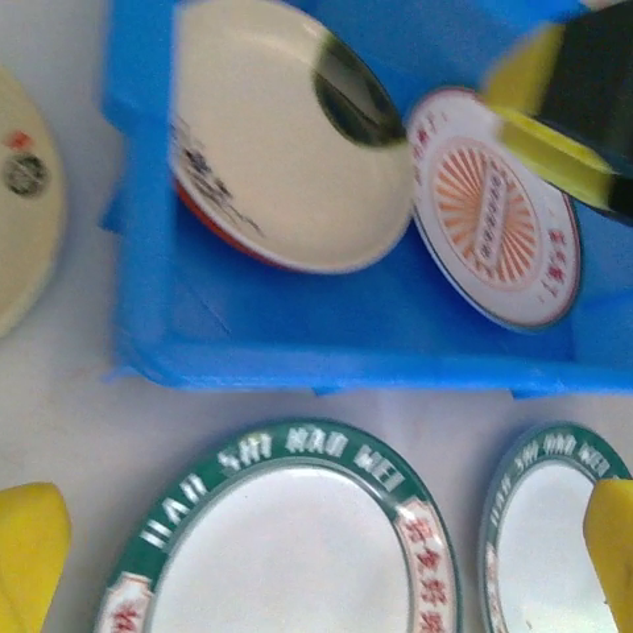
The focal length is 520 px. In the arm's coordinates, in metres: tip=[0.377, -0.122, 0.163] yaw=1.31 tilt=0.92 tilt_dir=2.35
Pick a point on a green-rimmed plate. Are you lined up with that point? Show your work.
Green-rimmed plate: at (292, 561)
Spot straight below the gripper: (130, 495)
Gap right in the image ≈ 0.073 m
Gap up in the image ≈ -0.029 m
Image right, in the arm's axes = (cos(yaw), sin(yaw)) = (cos(1.31), sin(1.31)) = (0.258, 0.966)
Image up, in the arm's axes = (-sin(yaw), cos(yaw)) = (-0.966, 0.258)
Move = gap right · image right + gap up · image up = 0.073 · (0.258, 0.966) + (-0.029) · (-0.966, 0.258) = (0.047, 0.063) m
Goal = tip + move = (0.377, -0.122) + (0.047, 0.063) = (0.424, -0.059) m
Length of the move = √(0.047² + 0.063²) = 0.079 m
Lined up (within 0.02 m)? 0.079 ≥ 0.02, so no
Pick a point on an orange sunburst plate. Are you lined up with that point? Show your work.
Orange sunburst plate: at (495, 212)
Spot straight below the gripper: (130, 495)
Gap right in the image ≈ 0.226 m
Gap up in the image ≈ 0.184 m
Image right, in the arm's axes = (cos(yaw), sin(yaw)) = (cos(1.31), sin(1.31)) = (0.258, 0.966)
Image up, in the arm's axes = (-sin(yaw), cos(yaw)) = (-0.966, 0.258)
Move = gap right · image right + gap up · image up = 0.226 · (0.258, 0.966) + 0.184 · (-0.966, 0.258) = (-0.119, 0.266) m
Goal = tip + move = (0.377, -0.122) + (-0.119, 0.266) = (0.258, 0.144) m
Length of the move = √((-0.119)² + 0.266²) = 0.291 m
Lined up (within 0.02 m)? 0.291 ≥ 0.02, so no
